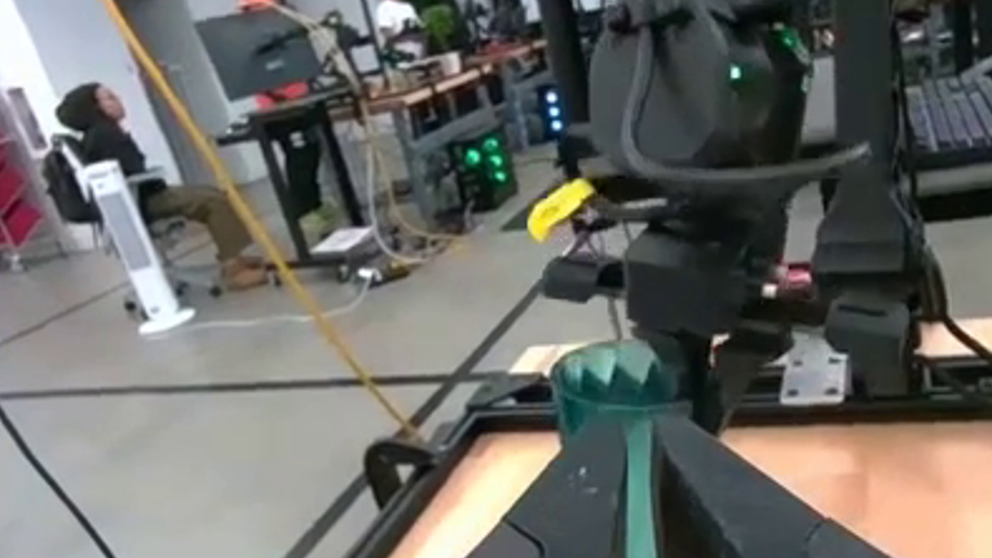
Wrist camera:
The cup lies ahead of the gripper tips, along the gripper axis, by 31.3 cm.
